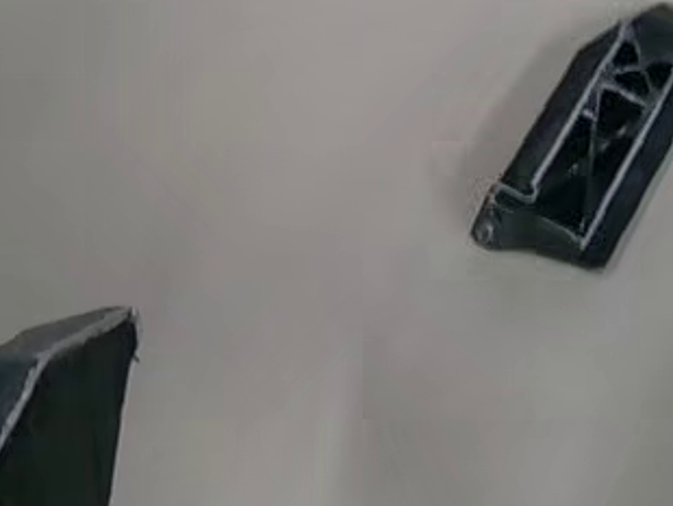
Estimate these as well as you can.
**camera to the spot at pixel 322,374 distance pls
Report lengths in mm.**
175mm, roughly.

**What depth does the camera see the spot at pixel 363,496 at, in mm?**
163mm.

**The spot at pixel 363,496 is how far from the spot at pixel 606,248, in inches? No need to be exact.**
Just about 3in.

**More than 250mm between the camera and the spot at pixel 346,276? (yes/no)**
No

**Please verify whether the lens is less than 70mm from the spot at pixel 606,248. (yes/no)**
No

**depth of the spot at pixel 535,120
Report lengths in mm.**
Around 183mm.

